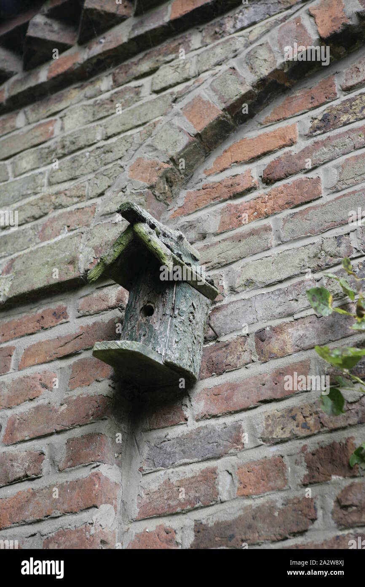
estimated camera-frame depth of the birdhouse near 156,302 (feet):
4.7
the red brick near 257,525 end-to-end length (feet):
0.6
